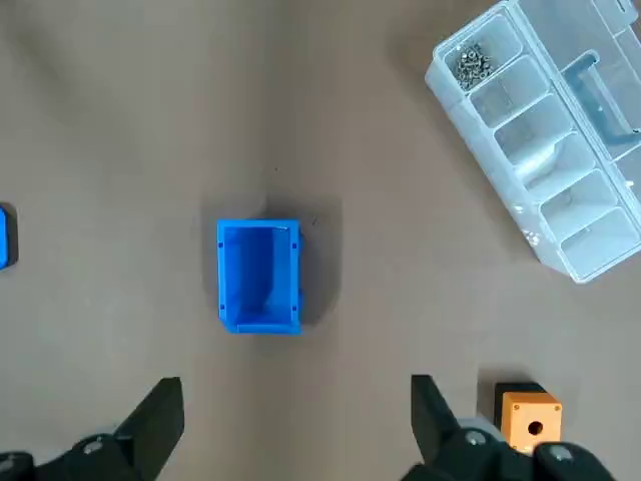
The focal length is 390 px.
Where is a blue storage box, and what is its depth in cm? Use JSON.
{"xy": [258, 251], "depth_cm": 61.2}
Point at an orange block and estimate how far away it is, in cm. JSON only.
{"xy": [531, 416], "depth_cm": 55.7}
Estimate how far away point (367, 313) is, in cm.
61.6
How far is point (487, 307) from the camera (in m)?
0.604
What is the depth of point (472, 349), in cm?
61.3
